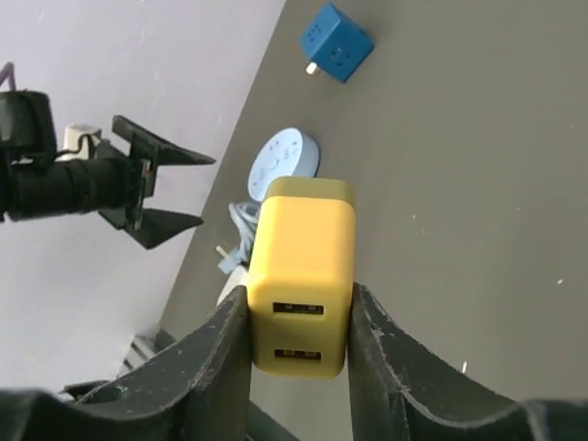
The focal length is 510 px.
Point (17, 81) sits 73 cm from the camera.
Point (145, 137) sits 56 cm from the camera.
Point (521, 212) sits 36 cm from the camera.
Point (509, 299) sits 35 cm from the camera.
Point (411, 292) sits 42 cm from the camera.
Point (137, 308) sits 86 cm from the camera.
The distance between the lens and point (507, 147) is 40 cm.
